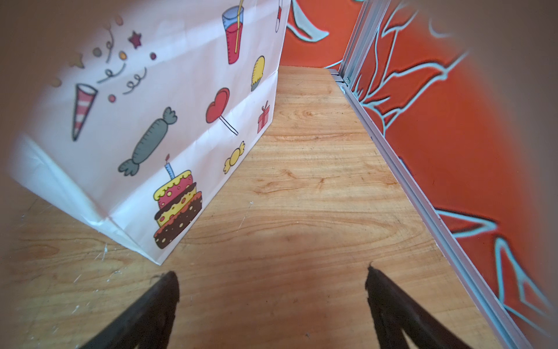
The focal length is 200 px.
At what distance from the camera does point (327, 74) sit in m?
0.434

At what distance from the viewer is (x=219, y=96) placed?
144mm

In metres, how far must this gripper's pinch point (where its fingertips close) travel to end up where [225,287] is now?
0.082

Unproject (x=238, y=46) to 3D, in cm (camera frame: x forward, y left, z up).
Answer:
(14.1, 2.5, 8.3)

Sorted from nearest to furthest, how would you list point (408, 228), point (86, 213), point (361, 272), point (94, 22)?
point (94, 22) → point (86, 213) → point (361, 272) → point (408, 228)

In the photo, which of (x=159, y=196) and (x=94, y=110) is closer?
(x=94, y=110)

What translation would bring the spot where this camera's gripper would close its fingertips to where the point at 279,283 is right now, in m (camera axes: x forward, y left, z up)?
(0.069, -0.004, -0.038)

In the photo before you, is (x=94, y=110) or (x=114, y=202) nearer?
(x=94, y=110)

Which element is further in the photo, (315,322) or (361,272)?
(361,272)

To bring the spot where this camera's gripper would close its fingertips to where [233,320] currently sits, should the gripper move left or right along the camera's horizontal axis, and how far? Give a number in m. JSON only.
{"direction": "left", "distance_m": 0.030}

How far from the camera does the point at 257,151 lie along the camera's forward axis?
0.837 ft

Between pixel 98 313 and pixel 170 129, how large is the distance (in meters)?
0.133

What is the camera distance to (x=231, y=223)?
0.625 feet

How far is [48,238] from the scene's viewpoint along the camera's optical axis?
0.160m

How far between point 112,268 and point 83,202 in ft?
0.321

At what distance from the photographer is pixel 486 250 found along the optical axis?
0.752 ft

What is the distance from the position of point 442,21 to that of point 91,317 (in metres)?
0.480

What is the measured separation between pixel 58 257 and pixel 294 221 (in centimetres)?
19.8

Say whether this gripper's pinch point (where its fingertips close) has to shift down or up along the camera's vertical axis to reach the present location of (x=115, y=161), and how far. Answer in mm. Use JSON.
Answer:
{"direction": "up", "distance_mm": 54}

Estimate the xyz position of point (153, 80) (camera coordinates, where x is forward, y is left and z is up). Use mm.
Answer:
(93, 57, 40)

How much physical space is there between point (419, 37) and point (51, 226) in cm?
50.0

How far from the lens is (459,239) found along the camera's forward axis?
10.03 inches

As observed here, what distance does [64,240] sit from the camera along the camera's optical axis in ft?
0.529

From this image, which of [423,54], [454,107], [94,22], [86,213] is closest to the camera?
[94,22]

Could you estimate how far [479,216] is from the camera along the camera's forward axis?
0.771ft

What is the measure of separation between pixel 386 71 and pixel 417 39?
6.7 cm

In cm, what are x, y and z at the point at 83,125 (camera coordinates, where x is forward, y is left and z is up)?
(7.5, 7.3, 1.6)
